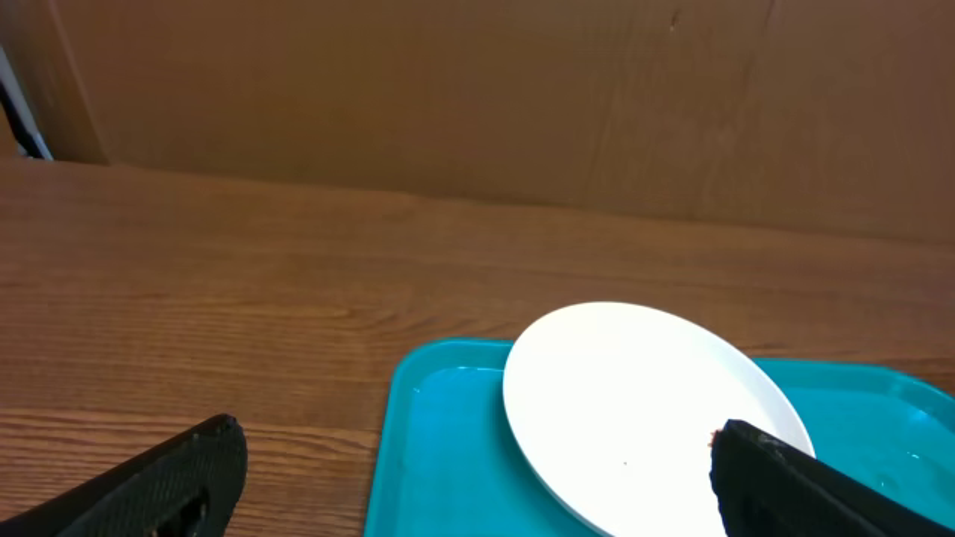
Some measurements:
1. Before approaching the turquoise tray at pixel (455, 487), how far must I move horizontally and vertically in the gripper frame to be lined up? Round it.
Left by 1cm, down by 15cm
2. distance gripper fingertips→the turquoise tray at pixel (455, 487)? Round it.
19cm
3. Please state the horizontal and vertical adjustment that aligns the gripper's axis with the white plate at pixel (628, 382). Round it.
Right by 11cm, down by 15cm
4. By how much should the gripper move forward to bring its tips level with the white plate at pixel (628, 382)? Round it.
20cm
